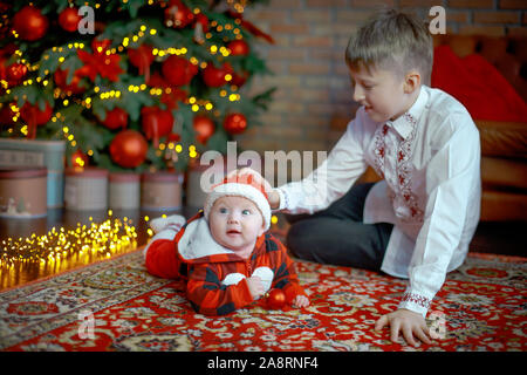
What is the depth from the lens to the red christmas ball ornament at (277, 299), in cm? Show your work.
Edge pixels: (276, 289), (276, 309)
True size across the line of sight ≈ 4.8 cm
Size in pixels = 309 - 289 = 20 px
Focal length ≈ 530 px
Distance = focal length × true size / size in pixels = 530 × 4.8 / 20 = 127.2 cm
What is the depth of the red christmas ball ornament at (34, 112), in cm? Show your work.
Edge pixels: (20, 112), (52, 112)
True size across the line of sight ≈ 14.2 cm
Size in pixels = 52 - 20 = 32 px
Distance = focal length × true size / size in pixels = 530 × 14.2 / 32 = 235.2 cm
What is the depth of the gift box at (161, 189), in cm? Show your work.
Edge pixels: (141, 192), (182, 192)
True size across the line of sight ≈ 19.7 cm
Size in pixels = 182 - 141 = 41 px
Distance = focal length × true size / size in pixels = 530 × 19.7 / 41 = 254.7 cm
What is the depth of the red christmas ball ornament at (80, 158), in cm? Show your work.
Edge pixels: (79, 149), (79, 167)
True size across the line of sight ≈ 8.3 cm
Size in pixels = 167 - 149 = 18 px
Distance = focal length × true size / size in pixels = 530 × 8.3 / 18 = 244.4 cm
